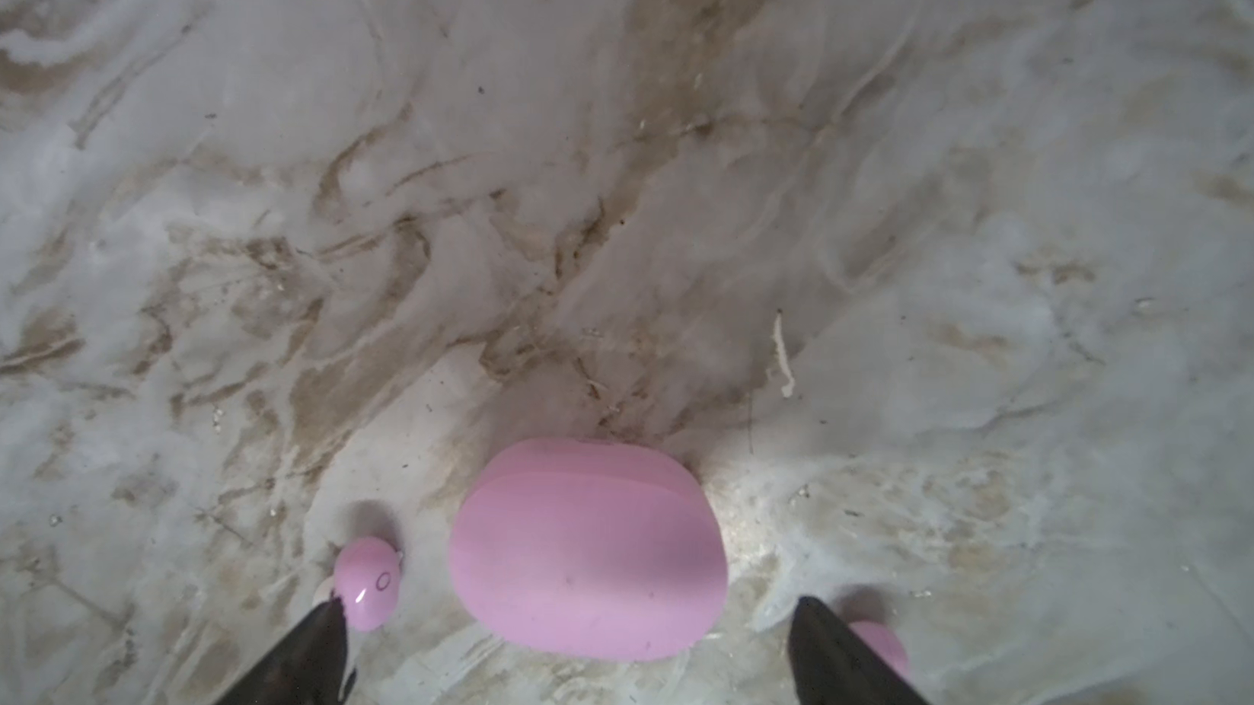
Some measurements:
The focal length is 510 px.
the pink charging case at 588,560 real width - 0.057 m
